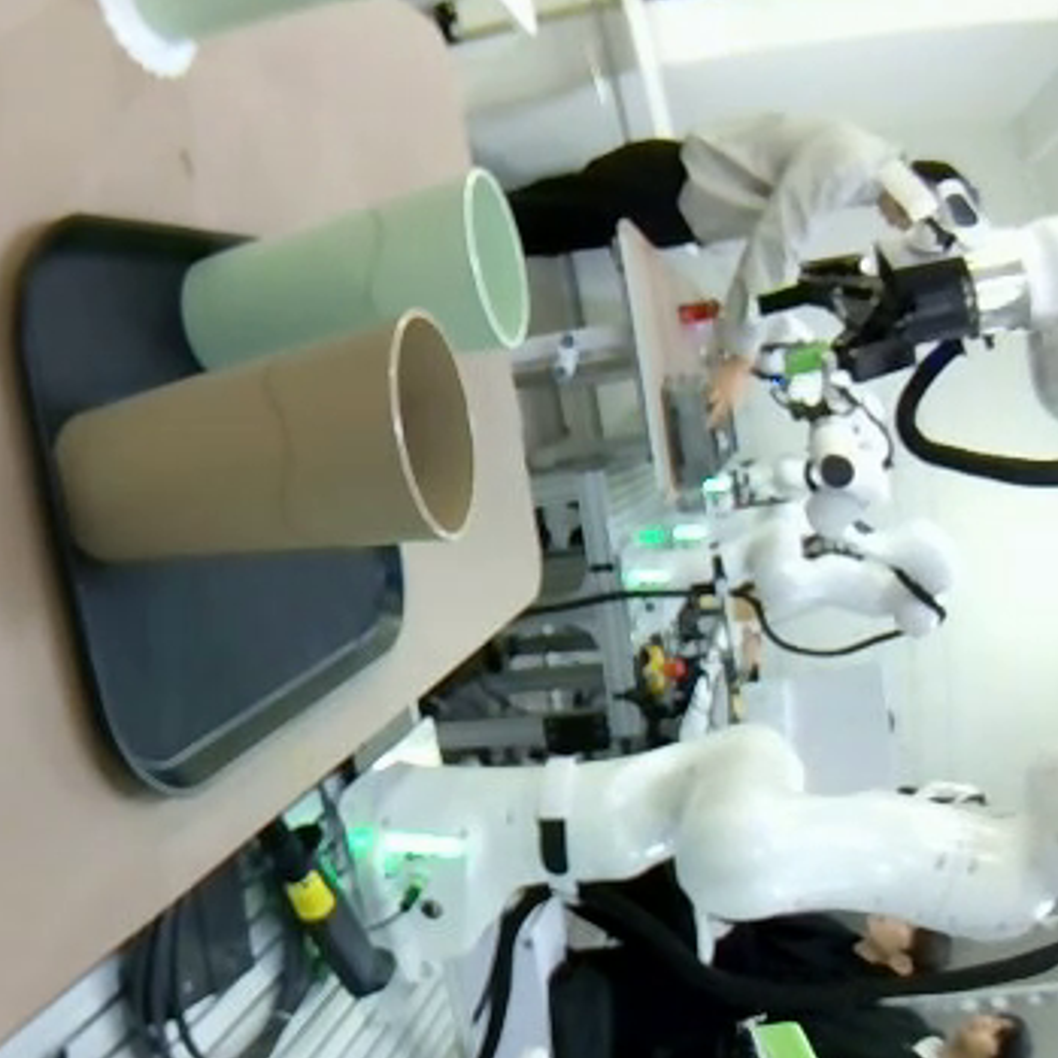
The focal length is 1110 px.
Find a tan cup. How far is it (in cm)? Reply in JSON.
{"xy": [328, 447], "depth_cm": 37.5}
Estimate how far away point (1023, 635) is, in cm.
432.6
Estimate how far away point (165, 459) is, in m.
0.406
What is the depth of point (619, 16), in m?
3.435
